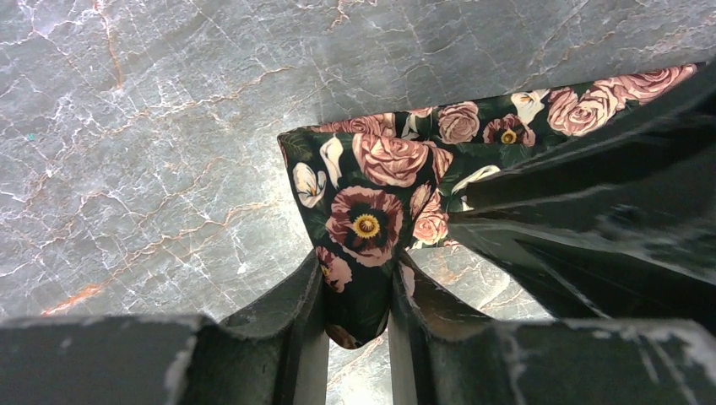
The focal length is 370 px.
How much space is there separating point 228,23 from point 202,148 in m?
0.059

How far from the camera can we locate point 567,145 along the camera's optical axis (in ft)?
0.374

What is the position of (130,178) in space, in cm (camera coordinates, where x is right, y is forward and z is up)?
(-11.6, 18.1, 1.3)

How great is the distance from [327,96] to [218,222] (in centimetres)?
8.4

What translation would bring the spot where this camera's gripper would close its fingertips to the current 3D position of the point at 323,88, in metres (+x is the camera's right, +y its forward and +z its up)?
(-0.016, 0.019, 0.072)

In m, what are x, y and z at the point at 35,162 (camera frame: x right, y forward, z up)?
(-0.163, 0.180, 0.020)

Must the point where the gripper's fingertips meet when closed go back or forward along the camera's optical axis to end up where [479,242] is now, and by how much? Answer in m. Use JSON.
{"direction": "back", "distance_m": 0.018}

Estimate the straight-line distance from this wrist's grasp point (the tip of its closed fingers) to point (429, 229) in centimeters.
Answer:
4.3

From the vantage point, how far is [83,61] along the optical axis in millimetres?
168

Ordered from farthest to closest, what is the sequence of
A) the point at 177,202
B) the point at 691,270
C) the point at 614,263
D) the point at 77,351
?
the point at 177,202 → the point at 614,263 → the point at 691,270 → the point at 77,351

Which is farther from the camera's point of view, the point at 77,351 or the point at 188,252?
the point at 188,252

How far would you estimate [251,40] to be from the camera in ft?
0.539

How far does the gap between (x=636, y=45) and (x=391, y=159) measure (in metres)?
0.141

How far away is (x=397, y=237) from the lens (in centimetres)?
10.5

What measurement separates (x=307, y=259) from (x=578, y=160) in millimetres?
88

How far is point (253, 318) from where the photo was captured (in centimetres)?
7.4

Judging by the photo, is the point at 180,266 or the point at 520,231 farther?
the point at 180,266

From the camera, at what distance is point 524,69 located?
0.164 metres

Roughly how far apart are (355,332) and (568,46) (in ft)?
0.503

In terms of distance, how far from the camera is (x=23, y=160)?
7.07 inches

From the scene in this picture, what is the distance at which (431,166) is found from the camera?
11.0 cm

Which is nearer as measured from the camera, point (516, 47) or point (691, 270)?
point (691, 270)

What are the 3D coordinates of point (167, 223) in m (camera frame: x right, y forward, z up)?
(-0.100, 0.186, -0.010)

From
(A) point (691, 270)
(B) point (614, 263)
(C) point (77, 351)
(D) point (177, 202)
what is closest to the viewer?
(C) point (77, 351)

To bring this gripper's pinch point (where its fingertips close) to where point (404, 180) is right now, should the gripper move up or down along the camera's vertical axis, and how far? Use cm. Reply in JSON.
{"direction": "up", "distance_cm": 2.5}

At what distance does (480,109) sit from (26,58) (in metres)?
0.211

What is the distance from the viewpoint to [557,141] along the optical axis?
16.4 cm
